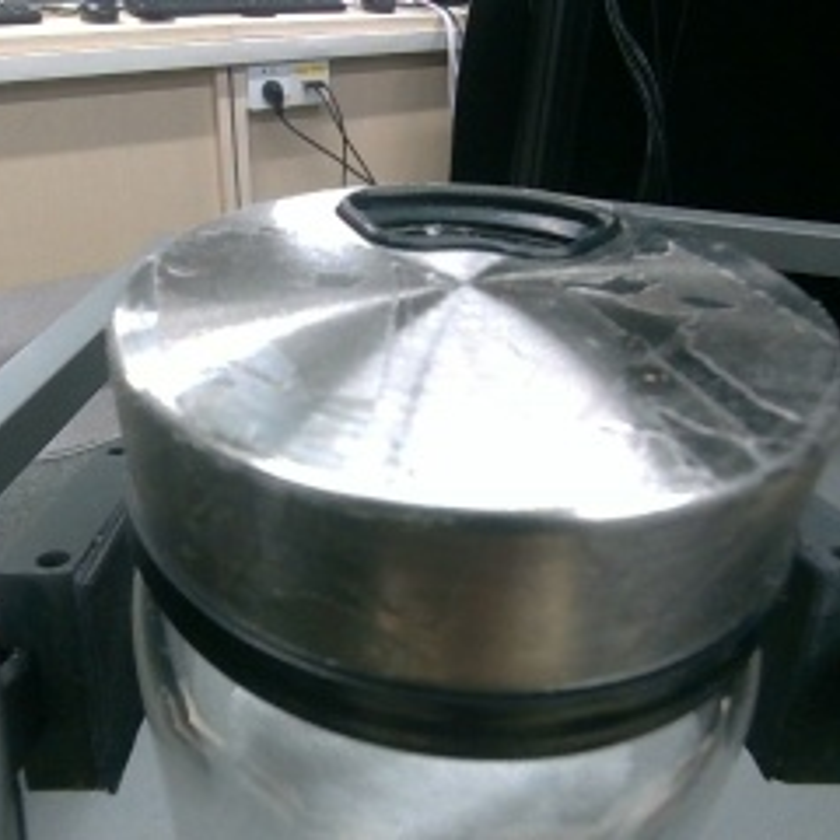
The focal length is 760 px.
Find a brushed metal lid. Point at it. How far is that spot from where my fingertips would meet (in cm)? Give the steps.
Where the fingertips would meet: pixel (417, 471), depth ≈ 11.4 cm
Brushed metal lid: pixel (481, 439), depth ≈ 5.3 cm
Ahead = object depth - fingertip depth = 5.3 - 11.4 = -6.1 cm
Right of the fingertips ≈ -0.1 cm
Down from the fingertips ≈ -0.6 cm
Straight-line distance = sqrt(ahead^2 + right^2 + down^2) = sqrt((-6.1)^2 + (-0.1)^2 + (-0.6)^2) = 6.1 cm
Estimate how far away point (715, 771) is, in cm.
7.1
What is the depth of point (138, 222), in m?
1.474
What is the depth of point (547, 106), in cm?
111.9
